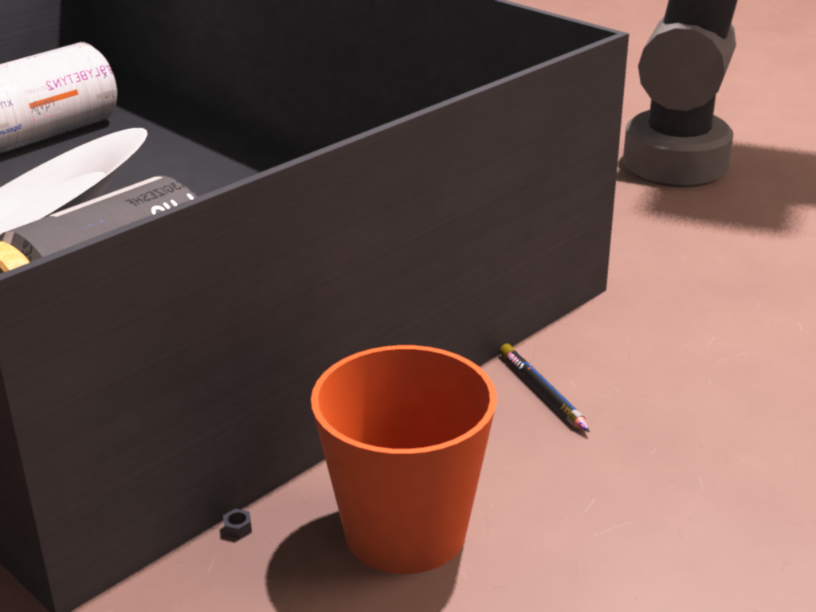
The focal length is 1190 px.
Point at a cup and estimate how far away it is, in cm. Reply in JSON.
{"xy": [402, 486], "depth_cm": 50.9}
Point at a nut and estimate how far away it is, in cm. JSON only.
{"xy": [237, 519], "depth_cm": 57.7}
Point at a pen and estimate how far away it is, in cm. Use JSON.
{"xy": [544, 387], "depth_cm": 66.1}
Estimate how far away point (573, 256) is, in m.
0.722
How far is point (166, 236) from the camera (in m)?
0.491
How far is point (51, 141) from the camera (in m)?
0.975
